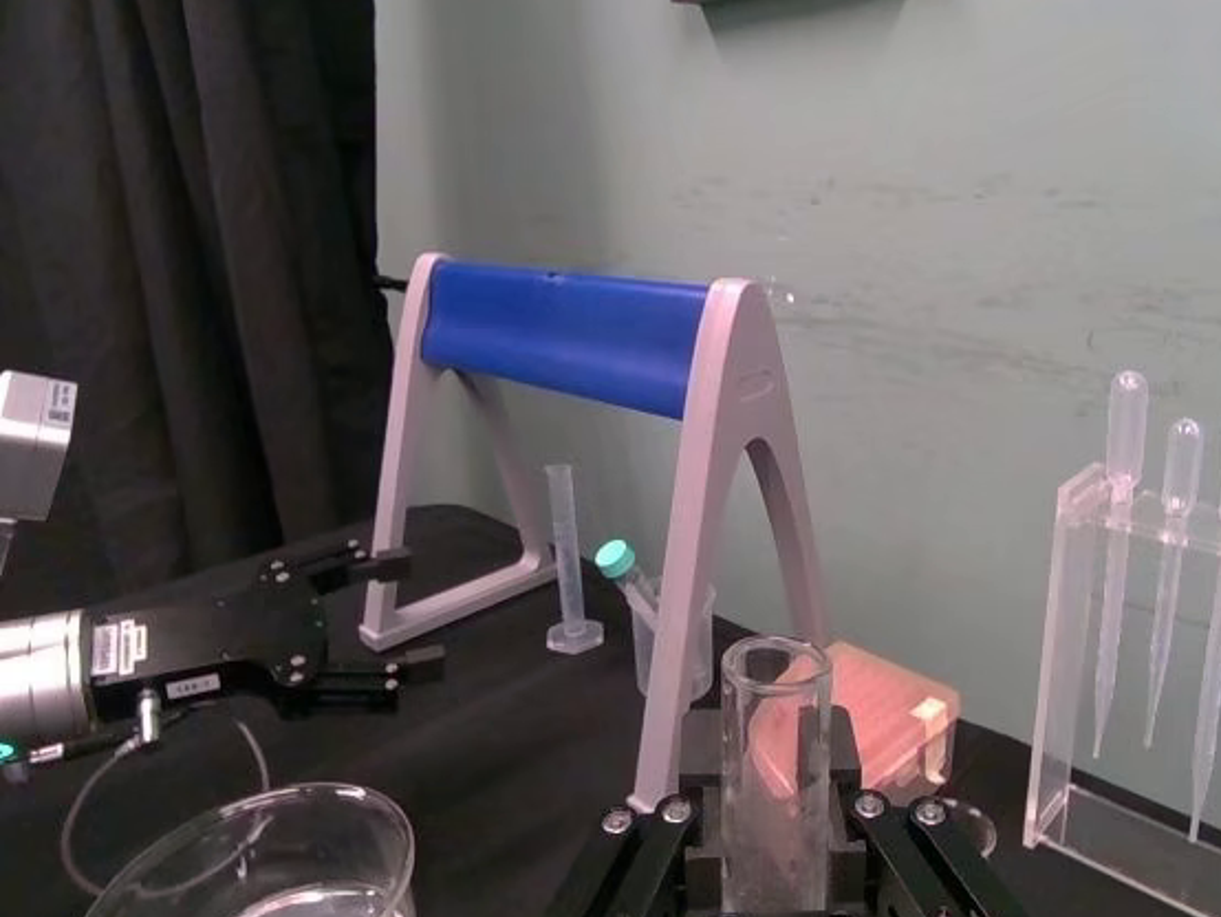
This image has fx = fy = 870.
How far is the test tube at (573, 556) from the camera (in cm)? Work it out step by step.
Real size ≈ 11.5 cm
Opposite edges: (573, 494), (575, 653)
Size in pixels = √((575 − 573)² + (653 − 494)²) = 159 px
Distance from the camera = focal length × real size ÷ size in pixels = 870 × 11.5 ÷ 159 = 62.9 cm
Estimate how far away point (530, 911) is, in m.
0.402
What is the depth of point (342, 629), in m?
0.659
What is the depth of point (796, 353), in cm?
88.3
